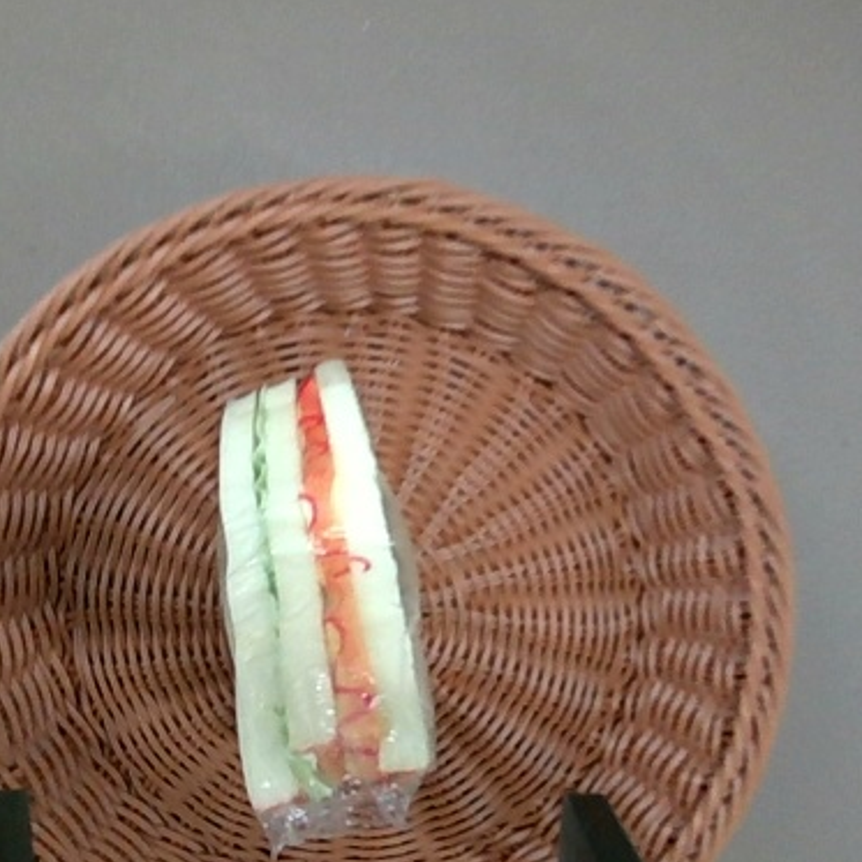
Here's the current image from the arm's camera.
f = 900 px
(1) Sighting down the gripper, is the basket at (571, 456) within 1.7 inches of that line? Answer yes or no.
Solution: no
